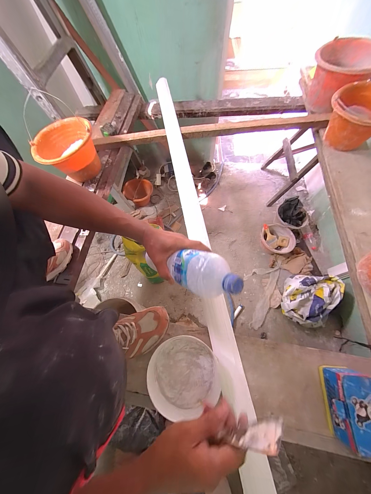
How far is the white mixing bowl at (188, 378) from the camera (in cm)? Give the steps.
Endpoints: (183, 335), (183, 420)
True size ≈ 22.4 cm
Apparent size = 420 - 335 = 85 px
Focal length ≈ 170 px
Distance = focal length * true size / apparent size = 170 * 22.4 / 85 = 44.8 cm
